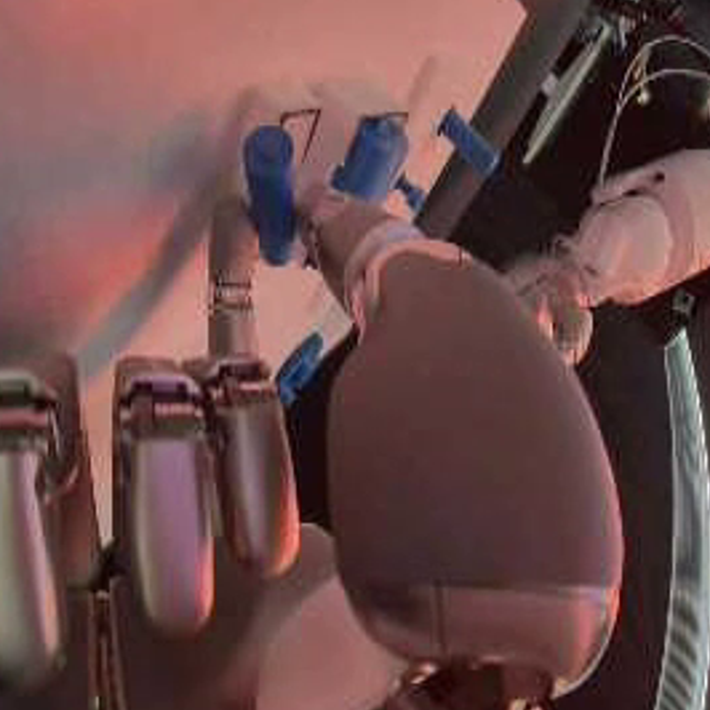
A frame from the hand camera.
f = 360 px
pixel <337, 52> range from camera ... 11.1 cm.
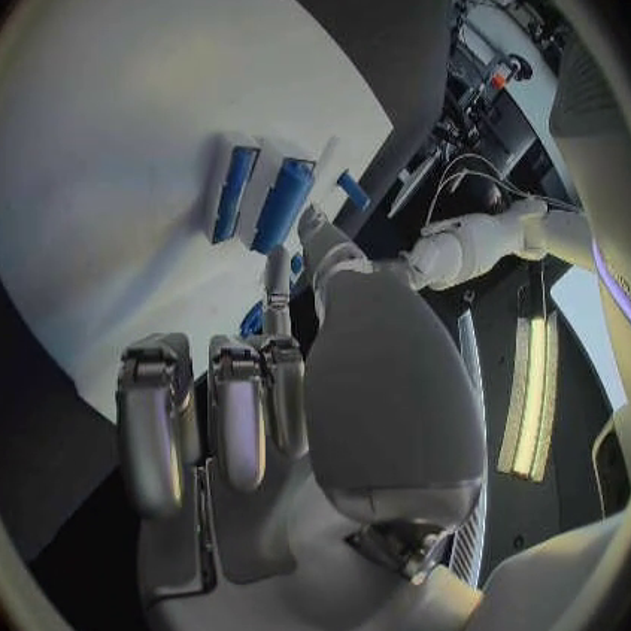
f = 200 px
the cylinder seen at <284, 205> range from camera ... 12.5 cm.
